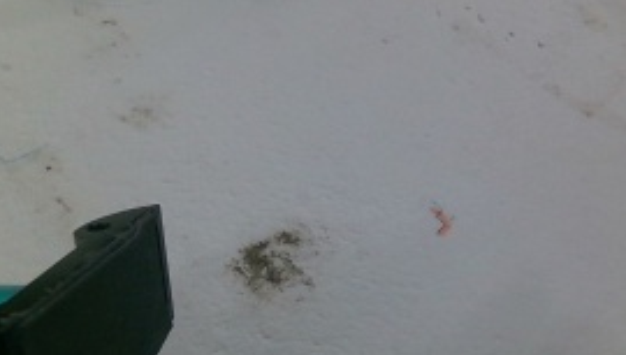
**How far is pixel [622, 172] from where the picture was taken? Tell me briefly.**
182 millimeters or so.

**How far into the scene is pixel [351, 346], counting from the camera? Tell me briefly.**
About 133 millimeters from the camera.

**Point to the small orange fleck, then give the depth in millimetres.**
[441, 221], 162 millimeters

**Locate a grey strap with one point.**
I can't tell, because I don't see any grey strap.

